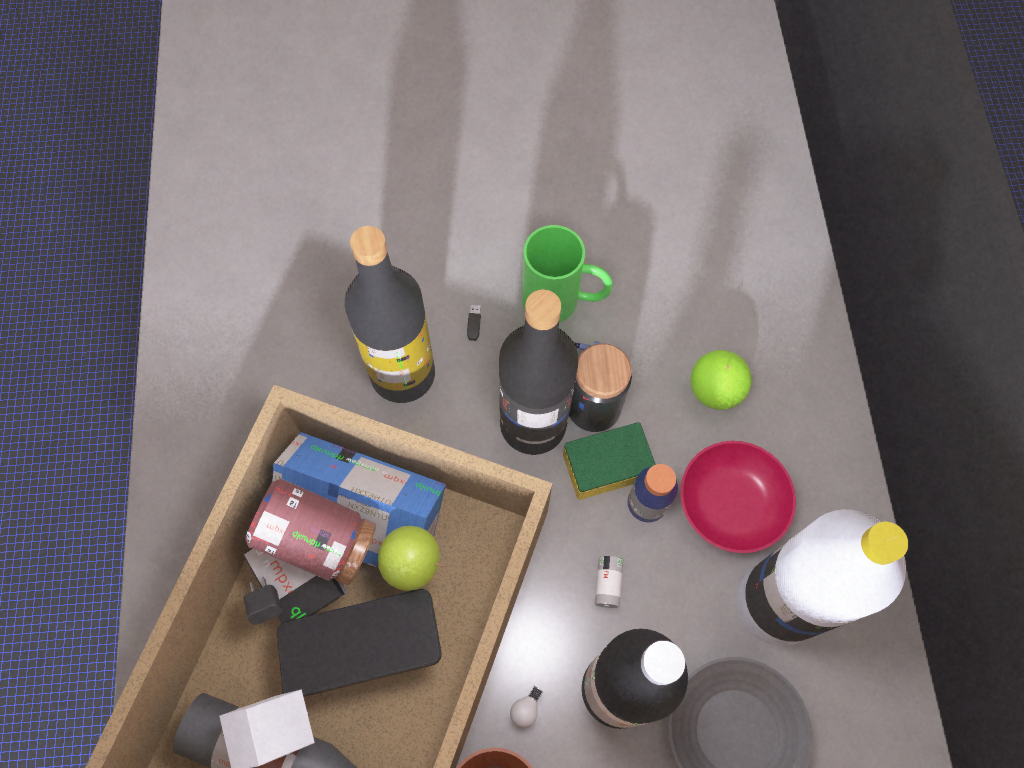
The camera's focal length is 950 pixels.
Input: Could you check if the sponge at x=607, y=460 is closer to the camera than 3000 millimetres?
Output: Yes
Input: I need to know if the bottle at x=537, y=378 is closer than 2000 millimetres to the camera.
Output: Yes
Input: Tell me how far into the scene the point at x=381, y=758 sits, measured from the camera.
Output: The estimated depth of the point at x=381, y=758 from the camera is 946 millimetres.
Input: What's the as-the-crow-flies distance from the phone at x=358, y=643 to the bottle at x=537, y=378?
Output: In the real scene, the phone at x=358, y=643 and the bottle at x=537, y=378 are separated by 309 millimetres, point to point.
